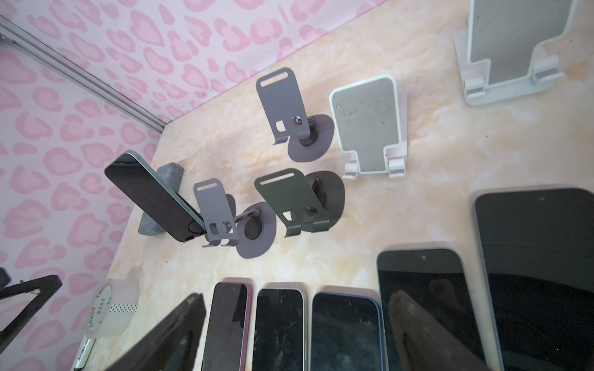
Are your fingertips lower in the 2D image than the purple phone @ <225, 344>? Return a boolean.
false

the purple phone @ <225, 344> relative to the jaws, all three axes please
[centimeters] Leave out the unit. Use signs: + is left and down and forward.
[9.1, 21.5, 9.9]

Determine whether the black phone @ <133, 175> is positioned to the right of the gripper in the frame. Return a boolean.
false

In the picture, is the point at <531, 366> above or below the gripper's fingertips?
below

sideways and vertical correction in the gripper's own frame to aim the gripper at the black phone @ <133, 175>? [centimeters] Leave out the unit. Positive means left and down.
[21.6, 2.7]

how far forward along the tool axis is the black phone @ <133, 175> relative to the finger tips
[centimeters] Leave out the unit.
19.8

